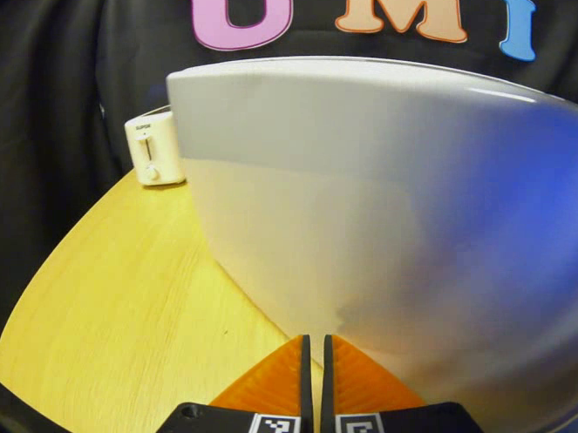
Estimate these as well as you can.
Depth reading at the spot at x=110, y=320?
Options: 249 mm | 173 mm
249 mm
Which of the spot at x=268, y=31 and the spot at x=224, y=283 is at the front, depth-wise?
Options: the spot at x=224, y=283 | the spot at x=268, y=31
the spot at x=224, y=283
Measure the spot at x=268, y=31 to the spot at x=380, y=32, straight line.
Options: 40 mm | 145 mm | 277 mm | 76 mm
277 mm
